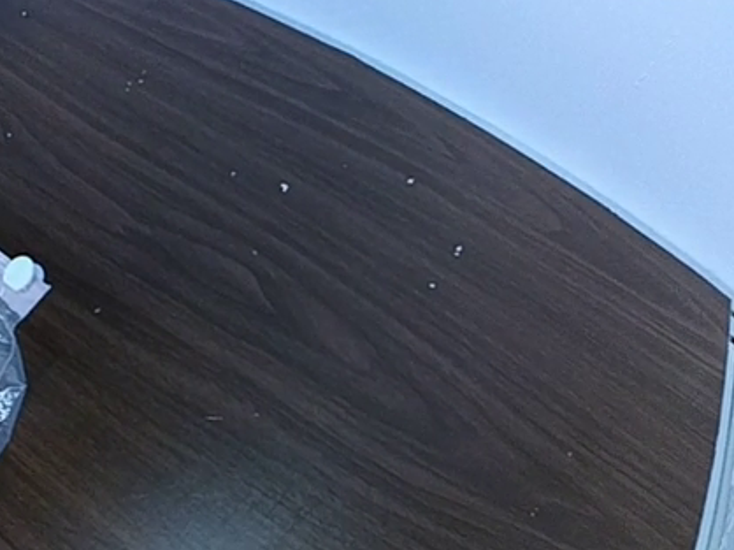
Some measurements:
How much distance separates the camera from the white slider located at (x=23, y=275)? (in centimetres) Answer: 20.9 centimetres
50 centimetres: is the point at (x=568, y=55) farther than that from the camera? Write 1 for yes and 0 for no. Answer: 0
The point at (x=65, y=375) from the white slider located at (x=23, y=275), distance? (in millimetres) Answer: 64 millimetres
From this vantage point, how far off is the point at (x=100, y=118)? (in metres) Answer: 0.349 metres
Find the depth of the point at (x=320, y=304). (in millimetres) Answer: 314 millimetres
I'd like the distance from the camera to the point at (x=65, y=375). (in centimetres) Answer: 25.1 centimetres
